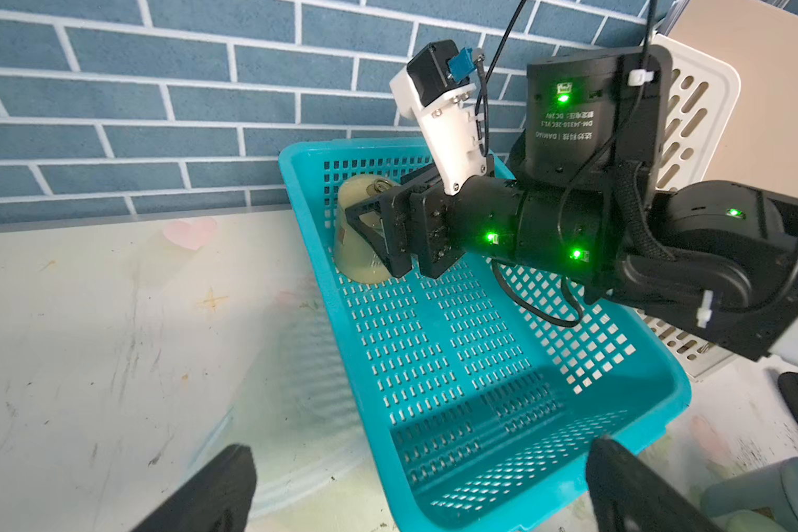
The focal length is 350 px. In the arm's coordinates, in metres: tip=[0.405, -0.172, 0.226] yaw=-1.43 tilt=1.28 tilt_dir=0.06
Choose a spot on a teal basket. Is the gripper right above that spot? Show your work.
Teal basket: at (489, 393)
Spot straight below the gripper: below the image
Offset right in the image ≈ 0.126 m
Offset up in the image ≈ 0.121 m
Image right, in the arm's axes = (cos(yaw), sin(yaw)) = (cos(-1.43), sin(-1.43)) = (0.140, -0.990)
Image up, in the arm's axes = (-sin(yaw), cos(yaw)) = (0.990, 0.140)
Move = offset right * image right + offset up * image up = 0.126 * (0.140, -0.990) + 0.121 * (0.990, 0.140) = (0.137, -0.108) m
Goal = tip + move = (0.405, -0.172) + (0.137, -0.108) = (0.542, -0.280) m
Distance to move = sqrt(0.137^2 + (-0.108)^2) = 0.174 m
Lined up (within 0.02 m)? 0.174 >= 0.02, so no
